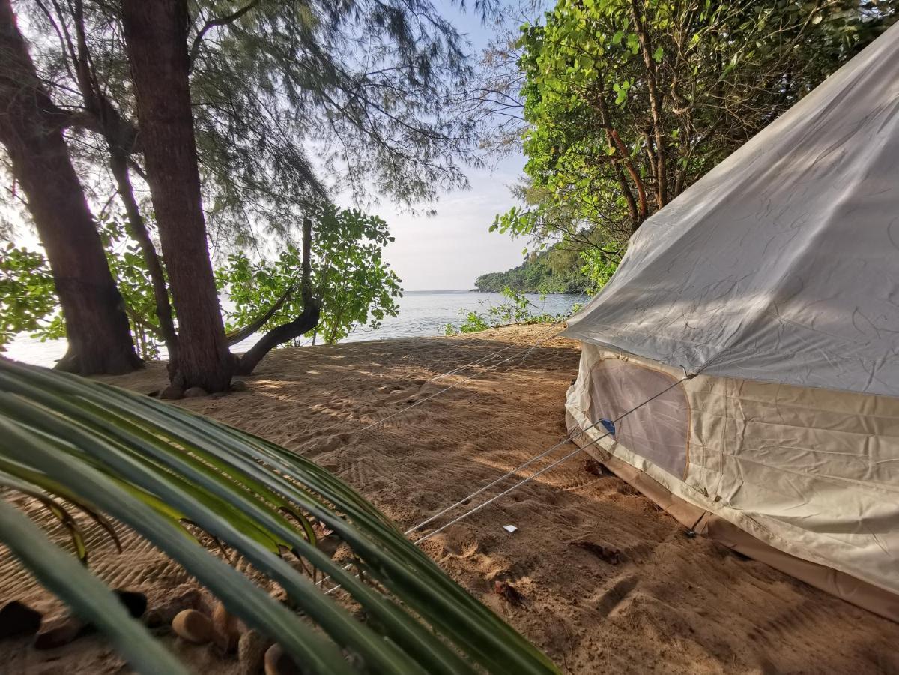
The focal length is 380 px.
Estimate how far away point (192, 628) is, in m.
1.012
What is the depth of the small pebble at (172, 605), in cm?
112.0
